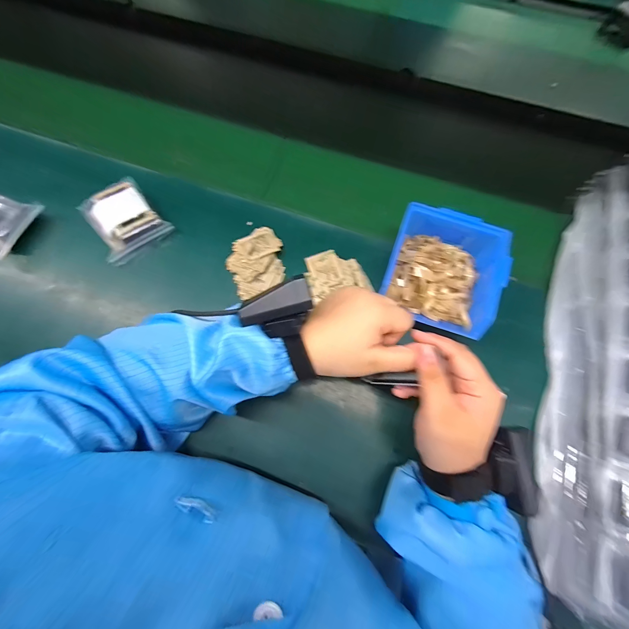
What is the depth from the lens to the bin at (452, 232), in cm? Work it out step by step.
Edges: (391, 252), (505, 288)
True span parallel to the image plane ≈ 14.6 cm
Span in pixels = √((505 - 391)² + (288 - 252)²) = 120 px
Focal length ≈ 280 px
Depth = focal length × true span / span in pixels = 280 × 14.6 / 120 = 34.1 cm
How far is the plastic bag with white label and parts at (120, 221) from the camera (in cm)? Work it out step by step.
Edges: (92, 194), (132, 255)
True span parallel to the image plane ≈ 10.1 cm
Span in pixels = √((132 - 92)² + (255 - 194)²) = 73 px
Depth = focal length × true span / span in pixels = 280 × 10.1 / 73 = 38.7 cm
